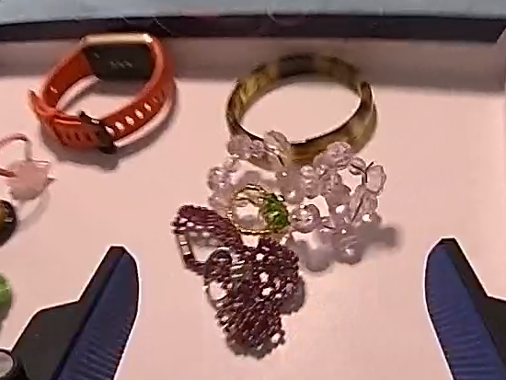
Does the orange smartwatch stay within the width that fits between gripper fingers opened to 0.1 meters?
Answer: yes
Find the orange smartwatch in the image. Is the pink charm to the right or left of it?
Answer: left
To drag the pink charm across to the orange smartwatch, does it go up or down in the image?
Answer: up
